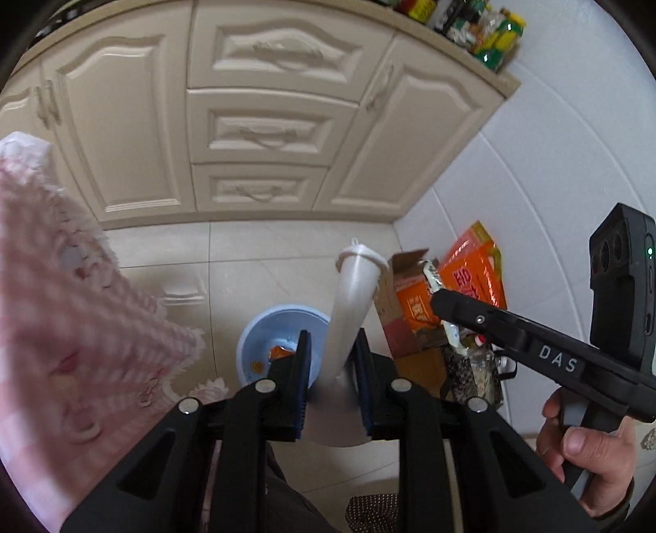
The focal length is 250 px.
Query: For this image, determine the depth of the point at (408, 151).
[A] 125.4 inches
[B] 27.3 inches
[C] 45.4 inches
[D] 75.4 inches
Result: B
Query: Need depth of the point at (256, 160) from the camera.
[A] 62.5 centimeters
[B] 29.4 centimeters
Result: A
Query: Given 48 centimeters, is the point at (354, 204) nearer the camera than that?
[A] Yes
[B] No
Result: B
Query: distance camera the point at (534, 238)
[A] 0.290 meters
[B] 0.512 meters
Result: B
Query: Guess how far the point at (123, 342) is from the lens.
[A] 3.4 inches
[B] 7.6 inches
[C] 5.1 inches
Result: C
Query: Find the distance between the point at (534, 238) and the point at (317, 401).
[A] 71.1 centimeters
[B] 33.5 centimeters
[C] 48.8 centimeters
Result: A
